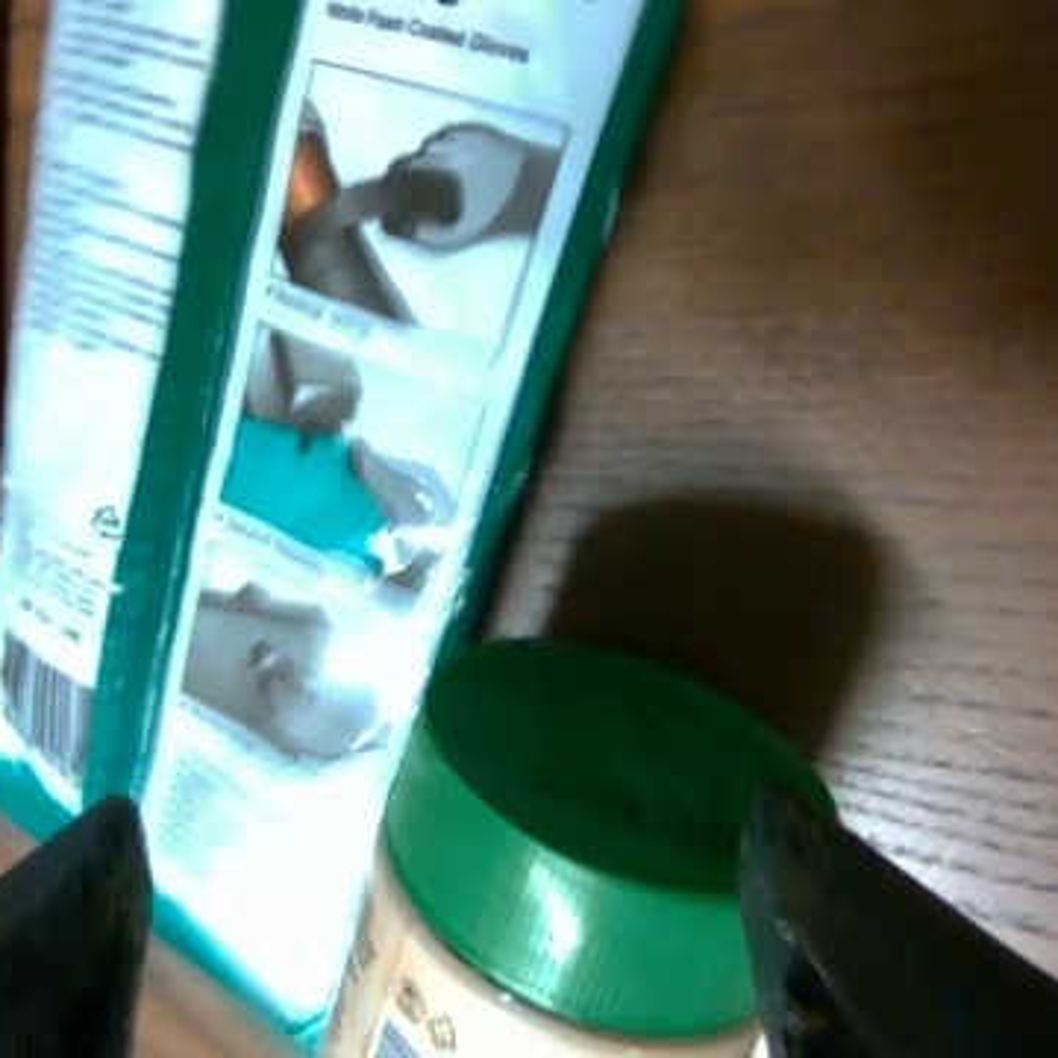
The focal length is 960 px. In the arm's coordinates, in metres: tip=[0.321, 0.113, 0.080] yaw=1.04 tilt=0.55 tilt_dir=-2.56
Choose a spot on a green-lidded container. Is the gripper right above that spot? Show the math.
Green-lidded container: pixel (589, 765)
Going straight down, the gripper lands at: (650, 650)
Error right in the image ≈ -0.001 m
Error up in the image ≈ -0.009 m
Image right, in the arm's axes = (cos(yaw), sin(yaw)) = (cos(1.04), sin(1.04)) = (0.506, 0.862)
Image up, in the arm's axes = (-sin(yaw), cos(yaw)) = (-0.862, 0.506)
Move = error right × image right + error up × image up = -0.001 × (0.506, 0.862) + (-0.009) × (-0.862, 0.506) = (0.007, -0.005) m
New position = tip + move = (0.321, 0.113) + (0.007, -0.005) = (0.328, 0.108) m
Distance to move = √(0.007² + (-0.005)²) = 0.009 m
Lined up (within 0.02 m)? 0.009 < 0.02, so yes
